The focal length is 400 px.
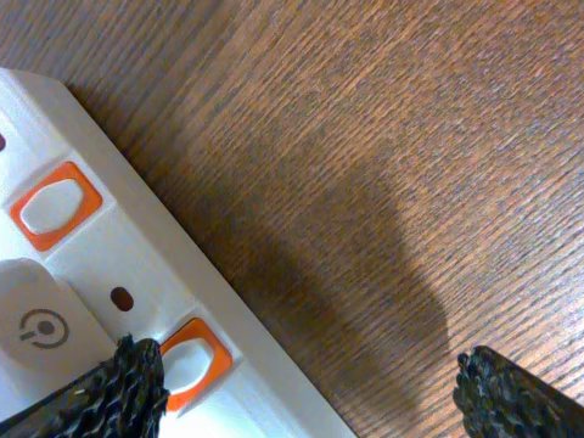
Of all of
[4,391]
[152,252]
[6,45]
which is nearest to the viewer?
[4,391]

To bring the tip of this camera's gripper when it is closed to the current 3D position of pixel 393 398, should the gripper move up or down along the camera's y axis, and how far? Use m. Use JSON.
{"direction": "down", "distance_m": 0.018}

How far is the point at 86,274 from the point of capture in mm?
105

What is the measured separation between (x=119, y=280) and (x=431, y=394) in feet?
0.297

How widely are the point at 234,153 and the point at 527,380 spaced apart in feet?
0.302

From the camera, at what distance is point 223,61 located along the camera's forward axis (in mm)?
117

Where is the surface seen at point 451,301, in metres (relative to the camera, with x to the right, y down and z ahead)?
(0.043, 0.022, 0.104)

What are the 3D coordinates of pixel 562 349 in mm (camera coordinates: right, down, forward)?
(70, 34, 97)

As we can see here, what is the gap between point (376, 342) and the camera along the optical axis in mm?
112

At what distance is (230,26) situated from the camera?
11.5 centimetres

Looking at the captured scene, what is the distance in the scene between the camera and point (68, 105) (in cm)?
11.9

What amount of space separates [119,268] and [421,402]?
0.091 m

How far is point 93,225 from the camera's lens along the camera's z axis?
10.6 cm

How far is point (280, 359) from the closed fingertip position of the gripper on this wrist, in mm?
19

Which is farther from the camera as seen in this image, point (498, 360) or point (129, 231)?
point (129, 231)

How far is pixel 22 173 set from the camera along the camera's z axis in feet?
0.359

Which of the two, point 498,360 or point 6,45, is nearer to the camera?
point 498,360

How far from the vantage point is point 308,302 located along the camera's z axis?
117 mm

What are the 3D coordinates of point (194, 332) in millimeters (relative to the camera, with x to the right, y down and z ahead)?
(-25, 29, 102)

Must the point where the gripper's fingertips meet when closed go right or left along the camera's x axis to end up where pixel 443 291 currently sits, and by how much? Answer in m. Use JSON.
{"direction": "right", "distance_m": 0.035}

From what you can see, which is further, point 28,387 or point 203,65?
point 203,65

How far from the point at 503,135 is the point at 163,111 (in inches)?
3.84

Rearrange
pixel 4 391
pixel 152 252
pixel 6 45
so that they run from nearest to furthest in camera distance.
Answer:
pixel 4 391, pixel 152 252, pixel 6 45

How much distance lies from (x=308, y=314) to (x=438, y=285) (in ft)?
0.126

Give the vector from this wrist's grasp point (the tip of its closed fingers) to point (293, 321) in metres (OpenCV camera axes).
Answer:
(-0.005, -0.004, 0.024)

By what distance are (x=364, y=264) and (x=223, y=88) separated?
0.216ft

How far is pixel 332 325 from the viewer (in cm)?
11.6
